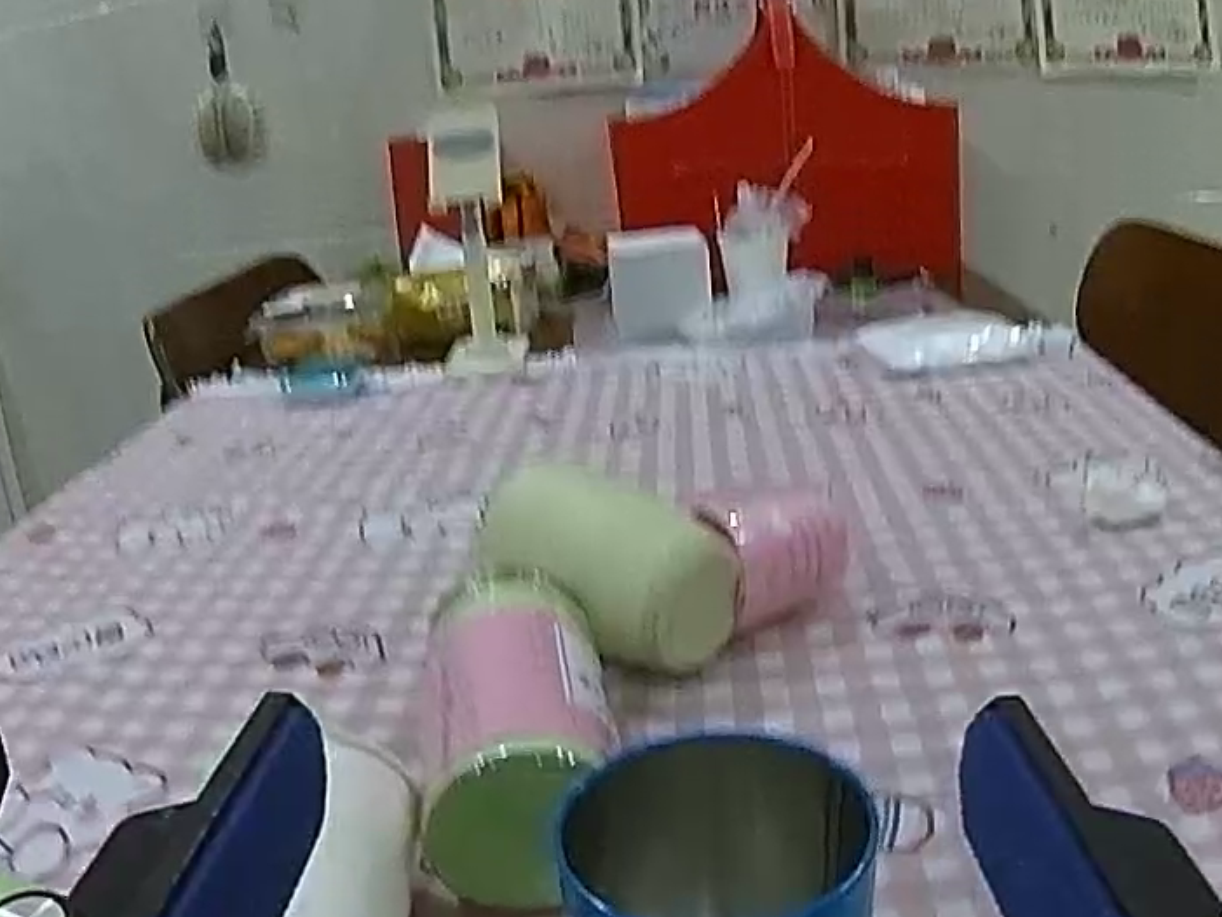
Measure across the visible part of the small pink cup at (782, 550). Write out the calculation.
Physical size ≈ 5.9 cm
Edge pixels: (763, 492), (803, 611)
Size in the image = sqrt((803 - 763)^2 + (611 - 492)^2) = 126 px
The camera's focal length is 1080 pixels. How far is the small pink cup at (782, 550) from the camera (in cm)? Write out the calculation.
Depth = focal length * physical size / size in the image = 1080 * 5.9 / 126 = 50.6 cm
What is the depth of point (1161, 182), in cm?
138.9
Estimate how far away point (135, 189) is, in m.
1.46
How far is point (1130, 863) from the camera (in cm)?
7.9
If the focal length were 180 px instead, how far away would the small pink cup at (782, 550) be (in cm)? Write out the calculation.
Depth = focal length * physical size / size in the image = 180 * 5.9 / 126 = 8.4 cm
